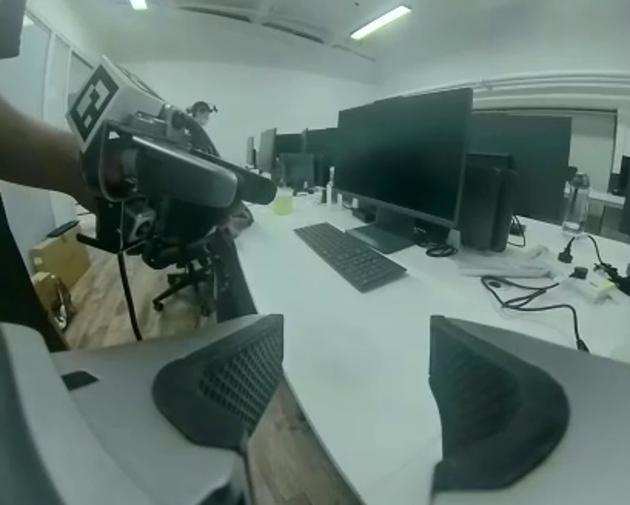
**Work out how far the spot at pixel (418,165) is from the camera's viewpoint.
A. 0.52 m
B. 0.11 m
C. 0.24 m**
A.

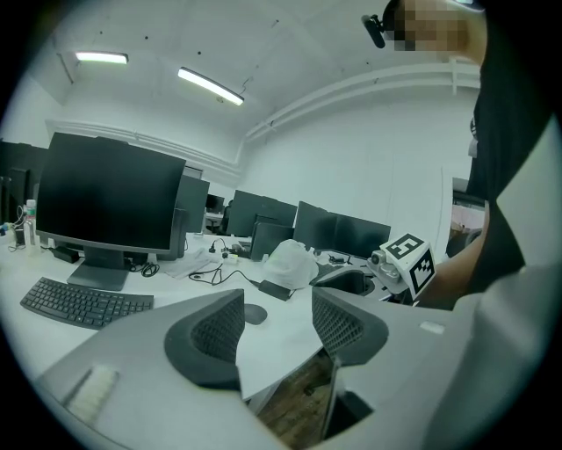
**Work out how far the spot at pixel (333,165) is from the camera's viewpoint.
A. 1.64 m
B. 2.48 m
C. 0.71 m
D. 1.08 m**
A.

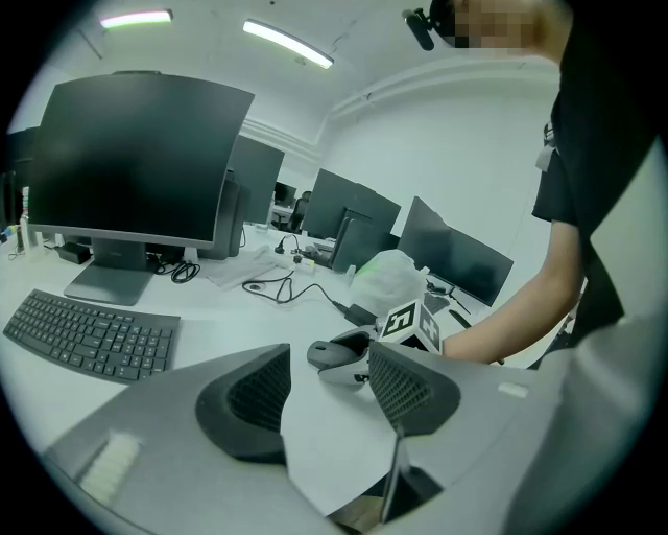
**Work out how far the spot at pixel (337,343) is from the camera's viewpoint.
A. 0.43 m
B. 0.21 m
C. 0.30 m**
C.

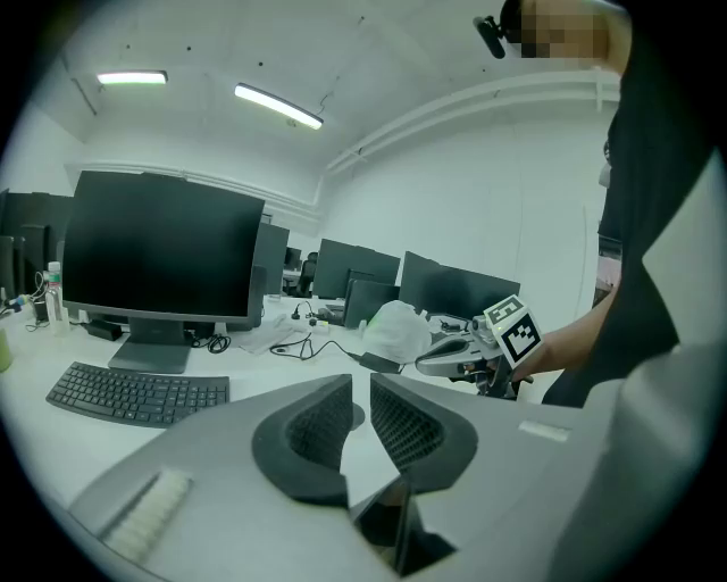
**Work out how far the spot at pixel (499,252) is from the camera's viewpoint.
A. 1.17 m
B. 1.66 m**
A.

